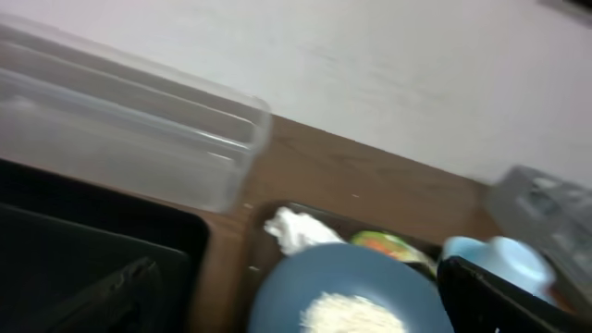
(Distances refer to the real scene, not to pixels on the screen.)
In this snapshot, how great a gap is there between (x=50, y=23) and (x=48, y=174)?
43.8 cm

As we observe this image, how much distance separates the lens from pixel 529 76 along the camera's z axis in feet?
1.93

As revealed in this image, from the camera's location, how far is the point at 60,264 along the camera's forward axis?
0.23m

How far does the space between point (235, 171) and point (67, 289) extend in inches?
6.31

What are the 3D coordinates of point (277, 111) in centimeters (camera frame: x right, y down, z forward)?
(-4.3, -11.4, 61.3)

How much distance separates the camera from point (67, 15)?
0.51 metres

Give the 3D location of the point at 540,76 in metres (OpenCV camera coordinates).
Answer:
(0.480, -0.182, 0.590)

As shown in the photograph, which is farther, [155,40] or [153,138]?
[155,40]

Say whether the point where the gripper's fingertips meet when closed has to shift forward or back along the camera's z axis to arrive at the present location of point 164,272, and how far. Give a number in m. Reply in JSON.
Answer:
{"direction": "forward", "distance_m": 0.158}

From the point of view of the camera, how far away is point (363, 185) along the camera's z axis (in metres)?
0.51

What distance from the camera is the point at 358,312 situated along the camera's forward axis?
0.904 feet

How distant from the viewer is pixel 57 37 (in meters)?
0.35

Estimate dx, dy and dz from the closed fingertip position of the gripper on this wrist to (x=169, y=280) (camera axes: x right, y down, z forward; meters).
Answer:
(-0.107, 0.061, 0.154)

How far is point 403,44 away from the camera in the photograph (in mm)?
553

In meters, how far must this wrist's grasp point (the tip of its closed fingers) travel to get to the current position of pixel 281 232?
0.23

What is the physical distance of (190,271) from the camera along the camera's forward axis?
0.26 meters

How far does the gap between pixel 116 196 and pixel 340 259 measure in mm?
204

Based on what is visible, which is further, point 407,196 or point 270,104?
point 270,104

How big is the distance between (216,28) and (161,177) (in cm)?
34.1

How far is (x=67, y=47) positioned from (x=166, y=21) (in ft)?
0.68

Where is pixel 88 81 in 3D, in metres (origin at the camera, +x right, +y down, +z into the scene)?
(-0.261, -0.106, 0.368)

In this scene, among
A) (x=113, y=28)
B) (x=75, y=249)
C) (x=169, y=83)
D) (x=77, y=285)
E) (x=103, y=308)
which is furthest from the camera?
(x=113, y=28)

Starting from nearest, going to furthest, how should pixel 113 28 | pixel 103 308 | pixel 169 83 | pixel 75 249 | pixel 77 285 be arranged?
1. pixel 103 308
2. pixel 77 285
3. pixel 75 249
4. pixel 169 83
5. pixel 113 28

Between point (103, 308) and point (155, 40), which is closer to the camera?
point (103, 308)

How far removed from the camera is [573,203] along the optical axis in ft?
1.97

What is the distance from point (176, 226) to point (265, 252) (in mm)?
93

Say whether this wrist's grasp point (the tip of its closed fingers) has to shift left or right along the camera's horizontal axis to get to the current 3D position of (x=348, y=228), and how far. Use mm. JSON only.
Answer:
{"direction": "right", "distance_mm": 64}
